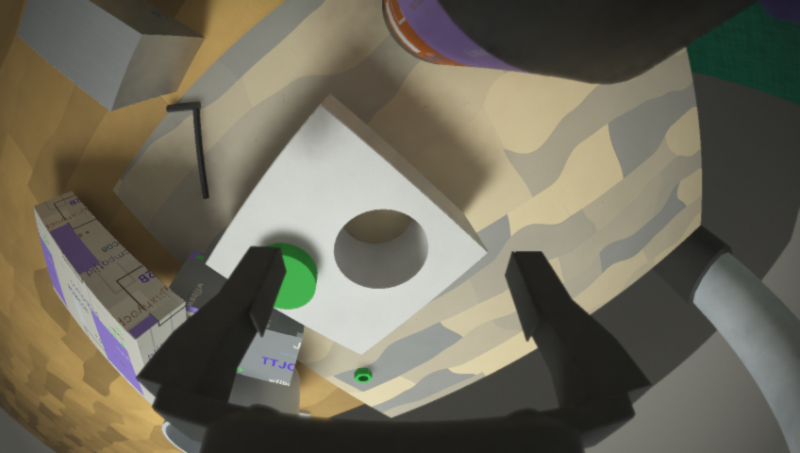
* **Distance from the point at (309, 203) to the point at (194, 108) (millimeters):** 84
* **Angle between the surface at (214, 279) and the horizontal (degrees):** 90
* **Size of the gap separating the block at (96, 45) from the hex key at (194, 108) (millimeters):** 6
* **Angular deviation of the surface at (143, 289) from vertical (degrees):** 0
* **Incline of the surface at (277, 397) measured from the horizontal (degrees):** 88
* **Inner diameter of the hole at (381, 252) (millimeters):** 42
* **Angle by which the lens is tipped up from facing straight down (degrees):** 30
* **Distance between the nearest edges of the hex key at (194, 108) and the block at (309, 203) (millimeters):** 19
